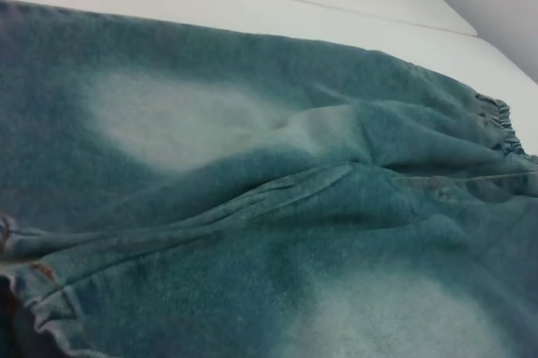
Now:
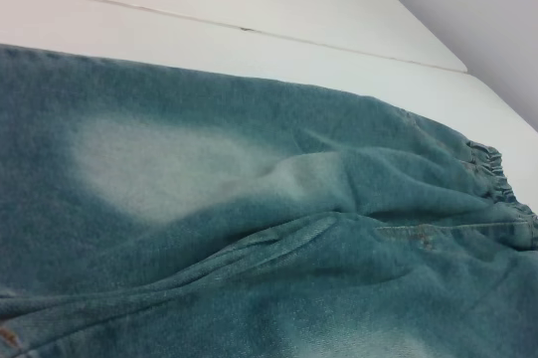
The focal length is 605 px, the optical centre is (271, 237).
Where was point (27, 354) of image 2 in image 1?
[63, 290]
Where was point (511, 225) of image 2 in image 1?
[524, 175]
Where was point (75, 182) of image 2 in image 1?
[93, 133]
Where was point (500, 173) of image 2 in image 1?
[508, 126]
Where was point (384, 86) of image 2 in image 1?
[389, 44]
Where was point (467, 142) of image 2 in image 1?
[476, 95]
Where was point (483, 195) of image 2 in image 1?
[494, 147]
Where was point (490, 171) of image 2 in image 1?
[499, 124]
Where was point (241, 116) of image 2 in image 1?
[250, 72]
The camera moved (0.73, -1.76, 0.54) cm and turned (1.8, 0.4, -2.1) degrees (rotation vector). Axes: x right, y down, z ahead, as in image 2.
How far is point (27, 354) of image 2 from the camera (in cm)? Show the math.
Match in image 1: (63, 290)
Lens distortion: small
Corrected for the turn = (63, 290) rotated by (-1.8, -0.4, 2.1) degrees = (55, 302)
Shift in y = 302 - 354 = -52 px
Pixels from centre = 302 - 237 = 65 px
Depth = (focal length * move down - pixels from centre * move ahead) / shift = (605 * (-1.76) - 65 * 0.54) / (-52) = (-1064.8 - 35.1) / (-52) = -1099.9 / (-52) = 21.2 cm
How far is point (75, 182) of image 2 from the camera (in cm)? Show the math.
Match in image 1: (93, 133)
Lens distortion: small
Corrected for the turn = (93, 133) rotated by (-1.8, -0.4, 2.1) degrees = (93, 146)
Shift in y = 146 - 182 = -36 px
Pixels from centre = 146 - 237 = -91 px
Depth = (focal length * move down - pixels from centre * move ahead) / shift = (605 * (-1.76) - (-91) * 0.54) / (-36) = (-1064.8 - (-49.14)) / (-36) = -1015.66 / (-36) = 28.2 cm
